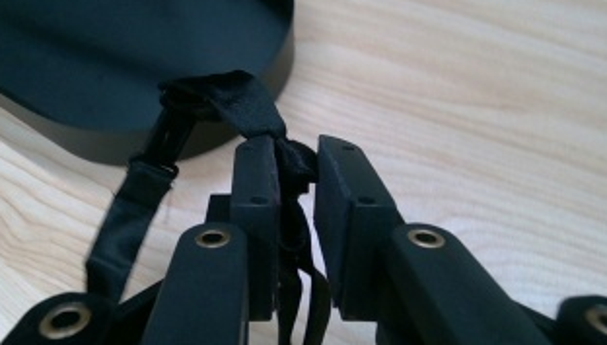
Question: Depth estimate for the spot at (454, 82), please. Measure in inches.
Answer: around 8.8in

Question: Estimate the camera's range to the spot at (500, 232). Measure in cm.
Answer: around 18.1cm

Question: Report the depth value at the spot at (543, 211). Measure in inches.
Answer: around 7.4in

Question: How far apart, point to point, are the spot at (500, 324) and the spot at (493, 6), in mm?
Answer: around 246mm

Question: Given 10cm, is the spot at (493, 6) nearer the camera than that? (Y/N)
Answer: N

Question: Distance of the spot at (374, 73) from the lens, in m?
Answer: around 0.226m

